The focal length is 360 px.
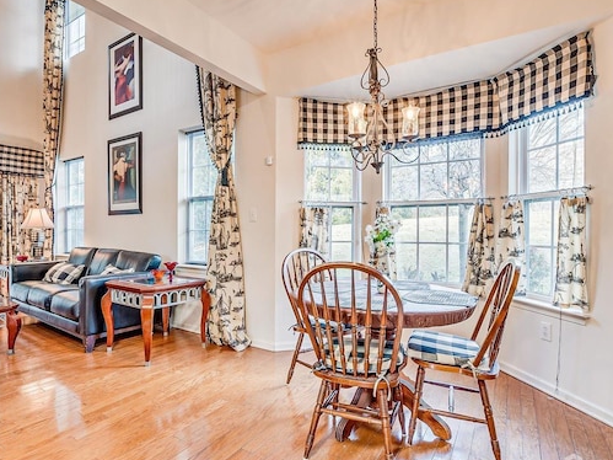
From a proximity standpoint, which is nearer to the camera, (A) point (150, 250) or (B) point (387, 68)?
(B) point (387, 68)

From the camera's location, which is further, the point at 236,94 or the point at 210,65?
the point at 236,94

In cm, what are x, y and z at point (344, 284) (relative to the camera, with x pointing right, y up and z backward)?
(25, -36, -234)

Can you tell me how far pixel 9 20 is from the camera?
516 cm

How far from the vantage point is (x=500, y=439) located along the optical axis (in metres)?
1.91

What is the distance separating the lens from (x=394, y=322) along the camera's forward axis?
168cm

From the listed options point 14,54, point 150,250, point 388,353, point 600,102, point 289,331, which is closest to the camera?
point 388,353

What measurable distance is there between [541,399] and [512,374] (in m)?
0.35

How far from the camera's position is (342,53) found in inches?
115

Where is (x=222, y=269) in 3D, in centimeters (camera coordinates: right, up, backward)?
(-79, -38, -337)

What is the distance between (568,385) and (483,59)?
2.27m

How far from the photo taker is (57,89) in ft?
17.4

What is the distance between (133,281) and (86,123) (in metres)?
3.07

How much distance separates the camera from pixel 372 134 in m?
2.21

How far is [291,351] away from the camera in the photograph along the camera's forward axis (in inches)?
129

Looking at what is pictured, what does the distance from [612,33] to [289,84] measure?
87.4 inches

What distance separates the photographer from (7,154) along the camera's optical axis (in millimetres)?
5110

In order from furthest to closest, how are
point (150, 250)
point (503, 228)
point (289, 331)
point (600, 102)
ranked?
1. point (150, 250)
2. point (289, 331)
3. point (503, 228)
4. point (600, 102)

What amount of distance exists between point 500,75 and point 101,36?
503 centimetres

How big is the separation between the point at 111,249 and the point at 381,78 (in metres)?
3.69

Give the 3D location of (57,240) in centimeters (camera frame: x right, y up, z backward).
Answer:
(-388, -16, -551)

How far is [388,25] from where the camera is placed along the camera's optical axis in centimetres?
272

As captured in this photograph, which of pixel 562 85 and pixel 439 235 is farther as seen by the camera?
pixel 439 235
